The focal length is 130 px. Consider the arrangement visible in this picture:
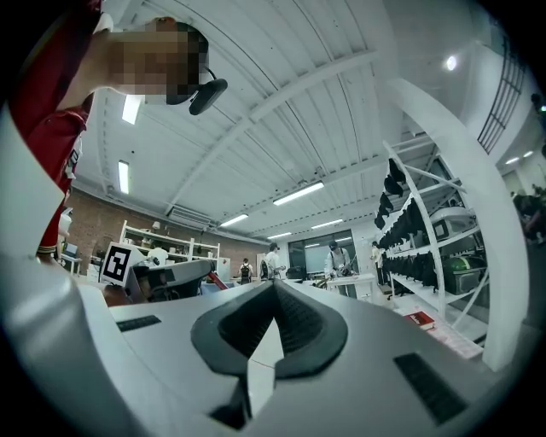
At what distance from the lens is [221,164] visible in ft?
7.622

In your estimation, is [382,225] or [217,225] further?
[217,225]

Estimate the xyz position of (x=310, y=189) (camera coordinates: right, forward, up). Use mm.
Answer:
(744, 2553, 576)

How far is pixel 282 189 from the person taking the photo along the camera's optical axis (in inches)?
126.31

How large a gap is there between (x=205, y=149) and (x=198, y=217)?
268.1cm

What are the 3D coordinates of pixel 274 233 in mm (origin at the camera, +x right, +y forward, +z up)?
(-12, 5222, -662)

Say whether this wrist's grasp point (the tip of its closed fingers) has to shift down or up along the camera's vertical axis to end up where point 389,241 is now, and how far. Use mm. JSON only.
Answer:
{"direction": "down", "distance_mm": 335}

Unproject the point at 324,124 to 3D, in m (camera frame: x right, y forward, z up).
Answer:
(0.761, 1.645, 1.417)

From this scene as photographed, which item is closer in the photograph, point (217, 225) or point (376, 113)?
point (376, 113)

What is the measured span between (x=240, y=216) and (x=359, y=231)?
15.430 feet

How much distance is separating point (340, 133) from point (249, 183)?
210.7 cm

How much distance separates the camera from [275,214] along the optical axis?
4.615 meters

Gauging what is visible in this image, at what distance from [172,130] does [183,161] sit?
2.349ft

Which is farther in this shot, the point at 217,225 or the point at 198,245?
the point at 217,225

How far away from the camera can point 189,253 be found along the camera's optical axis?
3.498 metres

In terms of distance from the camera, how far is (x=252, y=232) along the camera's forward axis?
5.544 m

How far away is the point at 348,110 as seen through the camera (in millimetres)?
1391

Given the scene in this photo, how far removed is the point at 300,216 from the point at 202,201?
343.5 cm

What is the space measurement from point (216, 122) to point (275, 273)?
10.093 ft

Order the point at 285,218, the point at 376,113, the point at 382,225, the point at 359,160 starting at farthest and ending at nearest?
the point at 285,218 → the point at 359,160 → the point at 382,225 → the point at 376,113

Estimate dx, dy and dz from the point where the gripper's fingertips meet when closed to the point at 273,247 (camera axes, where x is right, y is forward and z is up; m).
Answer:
(-0.022, 3.099, -0.724)

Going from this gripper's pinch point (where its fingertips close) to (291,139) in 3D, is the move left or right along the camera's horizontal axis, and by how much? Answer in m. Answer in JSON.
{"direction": "right", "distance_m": 0.283}

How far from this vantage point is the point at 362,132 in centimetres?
170.1

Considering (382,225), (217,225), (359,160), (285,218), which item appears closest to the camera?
(382,225)

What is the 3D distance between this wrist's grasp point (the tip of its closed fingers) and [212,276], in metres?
0.166

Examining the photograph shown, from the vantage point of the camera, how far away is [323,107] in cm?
139.9

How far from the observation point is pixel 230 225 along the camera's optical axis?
5.209m
